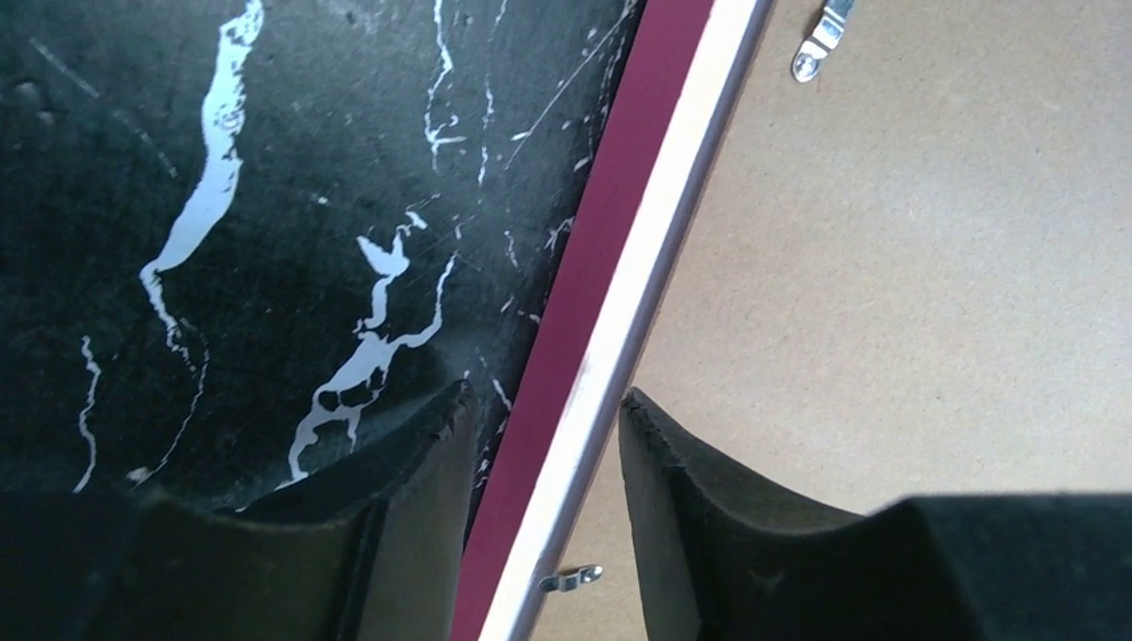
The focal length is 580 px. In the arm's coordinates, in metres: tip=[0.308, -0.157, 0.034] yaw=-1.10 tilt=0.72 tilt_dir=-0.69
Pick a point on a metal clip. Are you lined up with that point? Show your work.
Metal clip: pixel (563, 581)
Where the gripper would land if lowered straight down: (501, 356)
Gap right in the picture ≈ 0.008 m
Gap up in the picture ≈ -0.096 m
Picture right, in the arm's axes = (cos(yaw), sin(yaw)) = (cos(-1.10), sin(-1.10)) = (0.454, -0.891)
Picture up, in the arm's axes = (-sin(yaw), cos(yaw)) = (0.891, 0.454)
Move = gap right × picture right + gap up × picture up = 0.008 × (0.454, -0.891) + (-0.096) × (0.891, 0.454) = (-0.082, -0.051) m
Target = tip + move = (0.308, -0.157) + (-0.082, -0.051) = (0.226, -0.208) m
Distance to move = √((-0.082)² + (-0.051)²) = 0.097 m
Lined up (within 0.02 m)? 0.097 ≥ 0.02, so no
